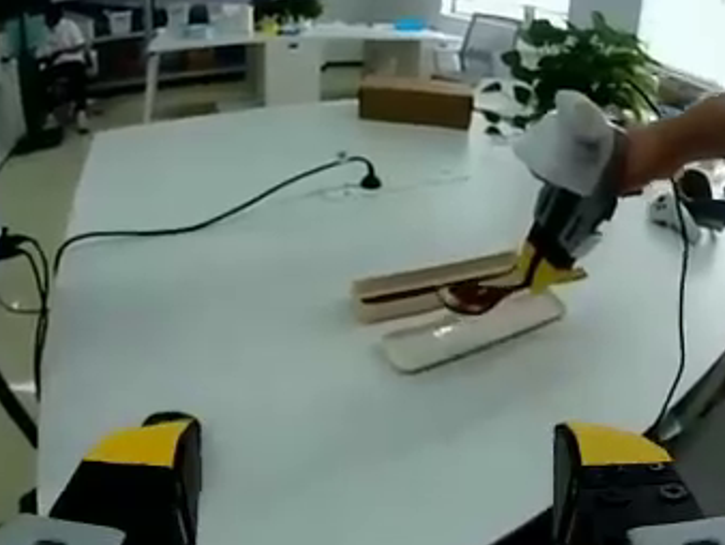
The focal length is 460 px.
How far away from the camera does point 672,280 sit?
1.931 ft

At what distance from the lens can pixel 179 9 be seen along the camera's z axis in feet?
15.31

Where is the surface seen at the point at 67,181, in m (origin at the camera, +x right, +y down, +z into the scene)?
(-2.143, -0.586, 2.729)

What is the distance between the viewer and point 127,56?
4.71 metres

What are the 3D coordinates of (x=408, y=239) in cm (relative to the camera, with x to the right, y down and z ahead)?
(6.8, -4.9, 66.6)

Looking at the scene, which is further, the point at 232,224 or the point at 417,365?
the point at 232,224

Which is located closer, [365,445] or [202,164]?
[365,445]

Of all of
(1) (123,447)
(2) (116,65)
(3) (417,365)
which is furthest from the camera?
(2) (116,65)

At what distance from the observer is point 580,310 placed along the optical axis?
0.54 meters

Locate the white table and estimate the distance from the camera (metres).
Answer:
(260, 410), 0.406 metres

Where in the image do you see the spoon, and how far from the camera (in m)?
(479,301), 0.420 m

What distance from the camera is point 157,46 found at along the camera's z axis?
2820mm

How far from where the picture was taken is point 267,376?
442mm

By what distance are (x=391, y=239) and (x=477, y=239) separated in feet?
0.43

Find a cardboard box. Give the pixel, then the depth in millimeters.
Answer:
[415, 101], 1123 millimeters

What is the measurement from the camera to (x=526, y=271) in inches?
17.24

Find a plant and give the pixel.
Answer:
[582, 56]

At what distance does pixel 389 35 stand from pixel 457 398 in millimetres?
3409

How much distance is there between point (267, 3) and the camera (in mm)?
3360

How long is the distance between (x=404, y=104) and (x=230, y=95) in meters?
3.62

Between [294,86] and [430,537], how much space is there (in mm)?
3337
